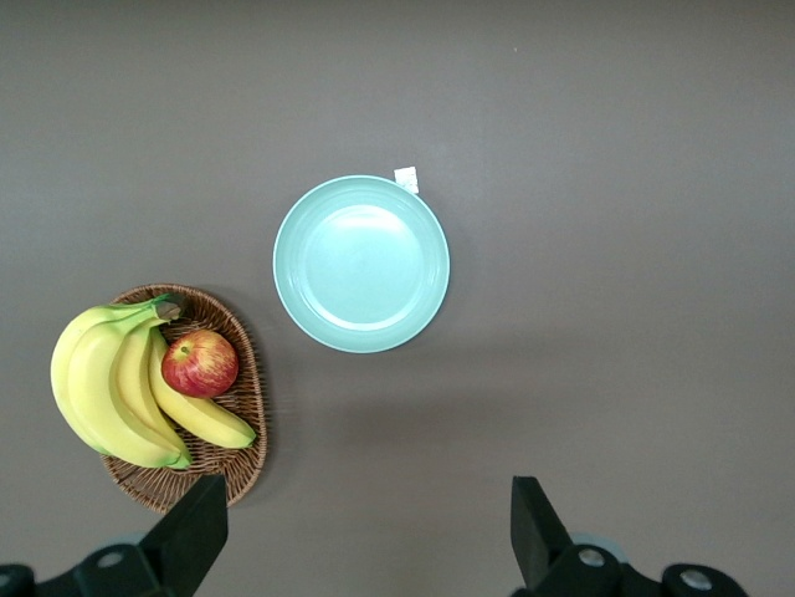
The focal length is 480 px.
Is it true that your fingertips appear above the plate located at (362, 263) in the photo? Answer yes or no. No.
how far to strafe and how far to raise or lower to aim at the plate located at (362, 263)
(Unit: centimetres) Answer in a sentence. Aiming the tool tip at the plate without moving forward requires 3.6 cm left and 7.5 cm up.
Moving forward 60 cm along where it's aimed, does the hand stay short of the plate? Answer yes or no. no
